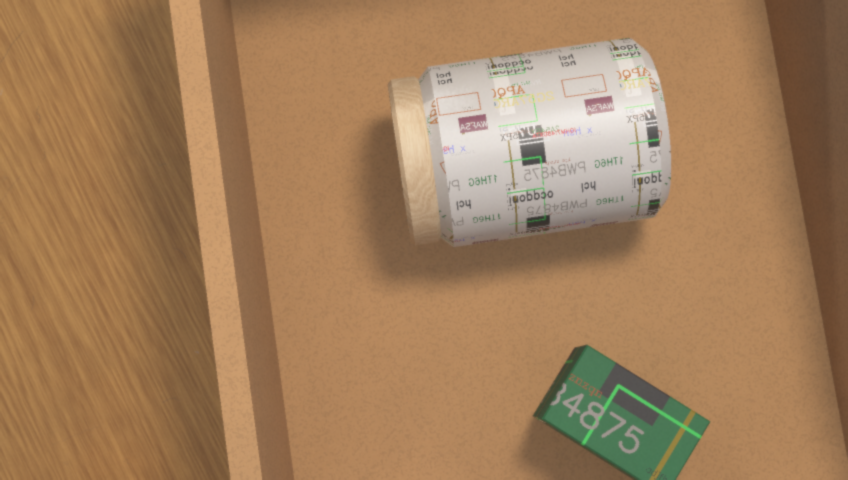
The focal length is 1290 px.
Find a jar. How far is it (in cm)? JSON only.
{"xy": [531, 143], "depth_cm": 57.3}
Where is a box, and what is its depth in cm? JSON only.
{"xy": [620, 417], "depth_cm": 59.1}
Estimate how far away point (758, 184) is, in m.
0.658
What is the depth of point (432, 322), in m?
0.651
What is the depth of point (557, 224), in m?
0.600
